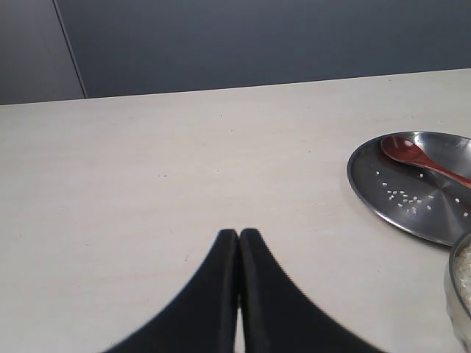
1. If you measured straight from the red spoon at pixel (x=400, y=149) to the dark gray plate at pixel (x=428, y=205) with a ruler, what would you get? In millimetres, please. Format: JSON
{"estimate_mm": 98}
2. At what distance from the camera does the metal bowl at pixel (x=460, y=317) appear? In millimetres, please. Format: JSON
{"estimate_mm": 233}
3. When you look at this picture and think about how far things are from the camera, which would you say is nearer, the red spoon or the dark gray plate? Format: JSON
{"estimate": "dark gray plate"}
